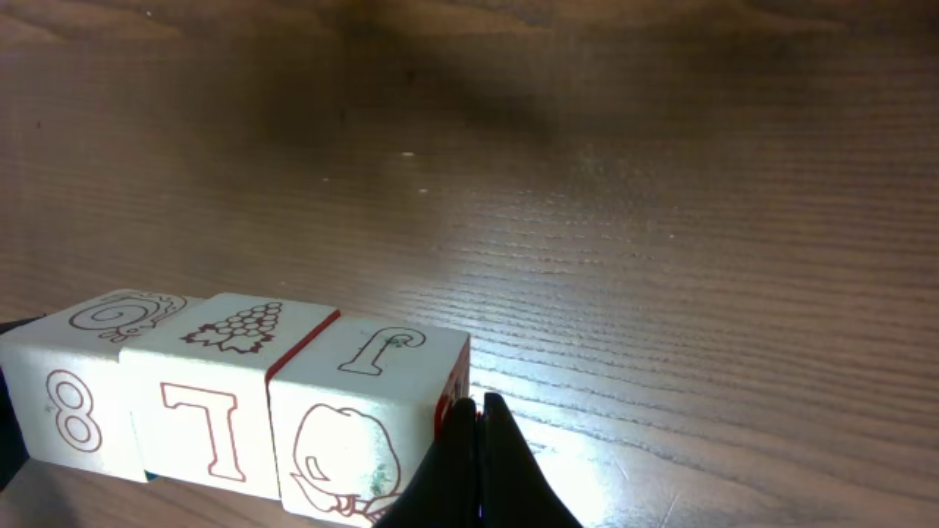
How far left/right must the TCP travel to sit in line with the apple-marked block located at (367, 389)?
That's 0.6 inches left.

